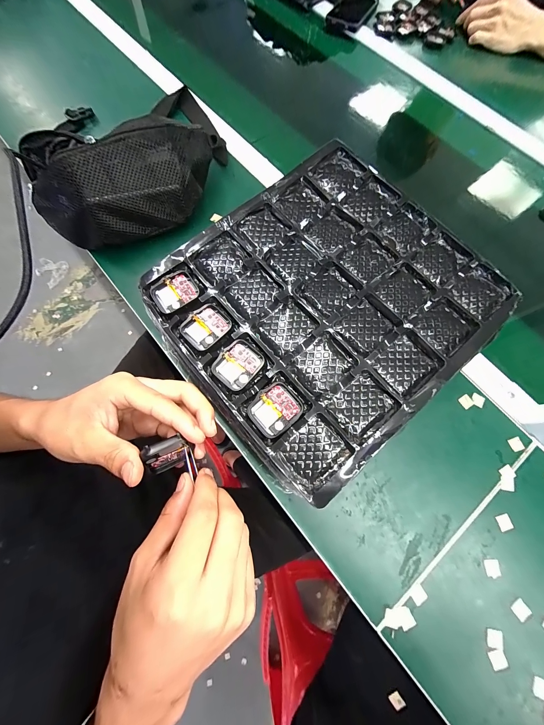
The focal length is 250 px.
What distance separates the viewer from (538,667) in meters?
0.27

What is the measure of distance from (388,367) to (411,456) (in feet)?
0.53

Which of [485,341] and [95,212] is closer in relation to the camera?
[485,341]

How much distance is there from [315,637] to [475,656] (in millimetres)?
459

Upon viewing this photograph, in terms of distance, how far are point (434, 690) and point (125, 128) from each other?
2.410 feet

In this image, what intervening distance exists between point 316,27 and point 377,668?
4.267 ft

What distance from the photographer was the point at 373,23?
59.0 centimetres

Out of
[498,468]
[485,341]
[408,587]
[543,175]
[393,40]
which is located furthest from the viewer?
[393,40]

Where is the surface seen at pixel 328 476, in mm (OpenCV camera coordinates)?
(47, 95, 210)

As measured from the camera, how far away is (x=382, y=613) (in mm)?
274

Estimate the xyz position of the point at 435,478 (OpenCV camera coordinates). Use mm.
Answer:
(202, 143, 312)

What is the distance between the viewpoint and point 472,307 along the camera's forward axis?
9.86 inches

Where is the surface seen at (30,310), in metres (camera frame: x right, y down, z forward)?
(-1.056, -0.228, 1.108)

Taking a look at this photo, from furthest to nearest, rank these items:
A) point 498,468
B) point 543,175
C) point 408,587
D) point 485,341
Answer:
point 543,175 > point 498,468 > point 408,587 > point 485,341

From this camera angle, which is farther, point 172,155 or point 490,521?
point 172,155

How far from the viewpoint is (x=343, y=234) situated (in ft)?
0.91

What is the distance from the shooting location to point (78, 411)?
0.20 meters

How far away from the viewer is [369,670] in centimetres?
36.1

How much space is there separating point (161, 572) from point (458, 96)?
2.949 feet

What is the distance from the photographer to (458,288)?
0.26m

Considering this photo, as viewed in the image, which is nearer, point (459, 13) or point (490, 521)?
point (490, 521)

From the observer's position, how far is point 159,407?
0.638 ft

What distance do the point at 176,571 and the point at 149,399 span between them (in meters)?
0.11
